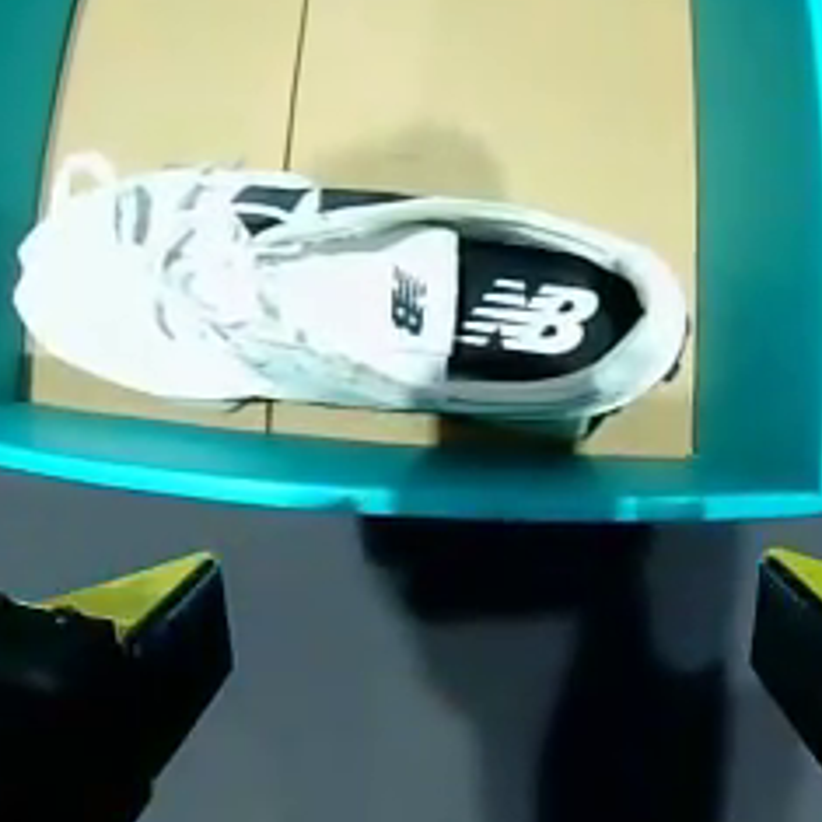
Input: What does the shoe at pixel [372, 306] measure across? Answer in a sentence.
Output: In reality, the shoe at pixel [372, 306] is 78mm wide.
